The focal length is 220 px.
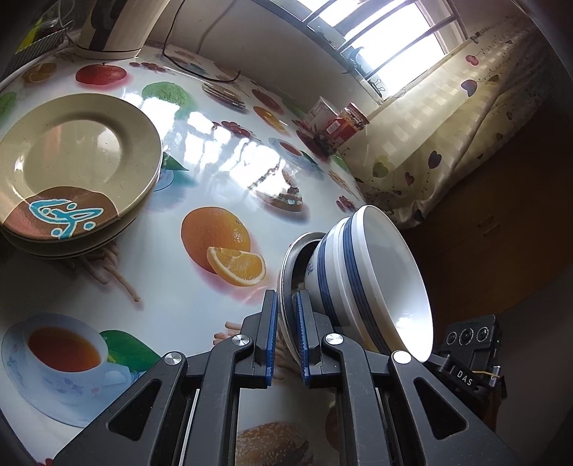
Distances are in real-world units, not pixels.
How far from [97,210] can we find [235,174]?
16.4 cm

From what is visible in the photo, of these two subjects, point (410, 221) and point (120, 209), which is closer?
point (120, 209)

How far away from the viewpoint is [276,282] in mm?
199

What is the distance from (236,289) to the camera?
0.168 metres

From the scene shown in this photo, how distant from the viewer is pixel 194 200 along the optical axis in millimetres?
180

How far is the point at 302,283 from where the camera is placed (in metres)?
0.135

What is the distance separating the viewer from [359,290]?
10.0 cm

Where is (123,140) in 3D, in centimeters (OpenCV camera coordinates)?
(-12.7, -7.9, 12.5)

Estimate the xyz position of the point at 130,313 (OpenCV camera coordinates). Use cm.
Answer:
(-9.5, 4.5, 10.5)

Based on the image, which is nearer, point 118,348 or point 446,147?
point 118,348

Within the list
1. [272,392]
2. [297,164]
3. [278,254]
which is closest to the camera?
[272,392]

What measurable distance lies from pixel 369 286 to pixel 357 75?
0.729 m

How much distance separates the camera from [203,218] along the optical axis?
0.179 meters

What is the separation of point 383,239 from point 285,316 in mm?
103

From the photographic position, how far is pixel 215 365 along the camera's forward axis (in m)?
0.064

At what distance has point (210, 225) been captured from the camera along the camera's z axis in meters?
0.180

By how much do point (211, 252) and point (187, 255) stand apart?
0.020m
